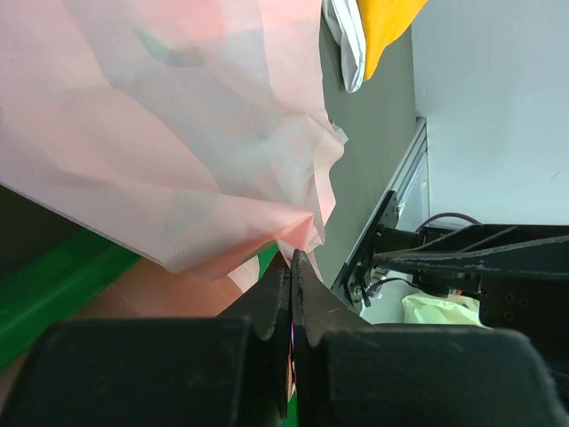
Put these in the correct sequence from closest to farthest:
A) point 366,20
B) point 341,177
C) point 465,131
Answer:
point 366,20
point 341,177
point 465,131

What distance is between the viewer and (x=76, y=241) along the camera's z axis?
0.163 metres

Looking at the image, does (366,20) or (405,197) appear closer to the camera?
(366,20)

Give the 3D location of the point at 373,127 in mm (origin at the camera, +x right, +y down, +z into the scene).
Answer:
(118, -120, 481)

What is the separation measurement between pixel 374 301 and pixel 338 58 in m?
0.406

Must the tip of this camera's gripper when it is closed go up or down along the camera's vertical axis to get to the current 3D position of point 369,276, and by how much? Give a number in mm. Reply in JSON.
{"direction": "down", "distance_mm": 71}

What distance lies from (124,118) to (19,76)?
4.2 cm

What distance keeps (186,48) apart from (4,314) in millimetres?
161

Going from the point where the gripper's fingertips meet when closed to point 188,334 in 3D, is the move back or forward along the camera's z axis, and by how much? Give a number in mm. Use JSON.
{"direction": "back", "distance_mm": 116}

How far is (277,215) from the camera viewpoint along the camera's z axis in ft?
0.484

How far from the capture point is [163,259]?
0.139m

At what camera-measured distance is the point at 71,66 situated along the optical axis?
0.155 meters

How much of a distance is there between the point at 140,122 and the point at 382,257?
5.46 inches

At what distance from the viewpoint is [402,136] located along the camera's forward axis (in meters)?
0.594

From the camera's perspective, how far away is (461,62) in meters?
0.582

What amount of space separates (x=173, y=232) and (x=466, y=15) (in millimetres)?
597

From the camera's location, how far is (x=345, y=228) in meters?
0.452

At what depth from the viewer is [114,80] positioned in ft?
0.553

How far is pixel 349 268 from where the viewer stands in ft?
1.568

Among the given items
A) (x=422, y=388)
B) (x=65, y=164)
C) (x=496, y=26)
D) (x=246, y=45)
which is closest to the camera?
(x=422, y=388)

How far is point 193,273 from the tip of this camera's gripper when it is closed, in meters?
0.043

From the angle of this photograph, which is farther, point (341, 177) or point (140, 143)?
point (341, 177)

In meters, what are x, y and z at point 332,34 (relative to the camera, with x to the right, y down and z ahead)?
(0.044, -0.179, 0.344)

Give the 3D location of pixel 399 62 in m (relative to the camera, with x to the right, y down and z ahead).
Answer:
(0.169, -0.231, 0.527)

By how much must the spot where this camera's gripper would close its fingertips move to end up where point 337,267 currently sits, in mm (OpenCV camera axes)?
(62, 50, 304)

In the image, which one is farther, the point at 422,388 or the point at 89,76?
the point at 89,76

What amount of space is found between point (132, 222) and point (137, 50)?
9.8 centimetres
